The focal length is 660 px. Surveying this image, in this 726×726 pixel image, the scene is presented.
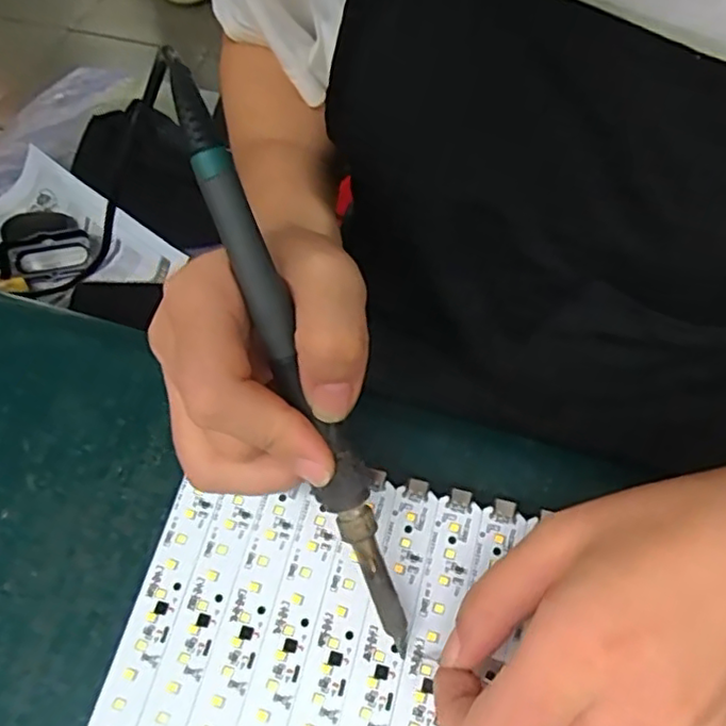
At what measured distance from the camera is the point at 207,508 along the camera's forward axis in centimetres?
26.6

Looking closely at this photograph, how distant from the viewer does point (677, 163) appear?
0.217 metres

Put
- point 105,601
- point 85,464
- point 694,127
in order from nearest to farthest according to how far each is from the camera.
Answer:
point 694,127, point 105,601, point 85,464

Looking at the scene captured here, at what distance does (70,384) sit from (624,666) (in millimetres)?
262

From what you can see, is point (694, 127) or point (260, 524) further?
point (260, 524)

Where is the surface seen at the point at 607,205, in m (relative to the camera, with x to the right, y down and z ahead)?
(0.089, -0.057, 0.242)

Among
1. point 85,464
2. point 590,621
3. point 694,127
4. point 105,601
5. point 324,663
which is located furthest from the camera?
point 85,464

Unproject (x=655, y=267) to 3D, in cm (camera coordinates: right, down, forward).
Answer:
(11.0, -3.6, 25.0)

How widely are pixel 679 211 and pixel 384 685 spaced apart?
0.636ft

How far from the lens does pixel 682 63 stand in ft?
0.645

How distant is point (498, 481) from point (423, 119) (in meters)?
0.149

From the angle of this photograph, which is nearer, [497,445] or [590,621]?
[590,621]

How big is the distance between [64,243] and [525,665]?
0.803m

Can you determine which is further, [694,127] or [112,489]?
[112,489]

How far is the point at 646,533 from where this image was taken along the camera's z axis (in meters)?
0.186

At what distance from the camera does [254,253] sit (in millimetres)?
208

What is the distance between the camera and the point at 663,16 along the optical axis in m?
0.196

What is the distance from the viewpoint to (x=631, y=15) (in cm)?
19.9

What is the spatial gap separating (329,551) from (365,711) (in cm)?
5.6

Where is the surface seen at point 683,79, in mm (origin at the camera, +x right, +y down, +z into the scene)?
(97, -85, 200)

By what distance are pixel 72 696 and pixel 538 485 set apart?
0.197 m

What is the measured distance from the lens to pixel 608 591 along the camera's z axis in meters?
0.176

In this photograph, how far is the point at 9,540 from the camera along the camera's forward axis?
10.92 inches
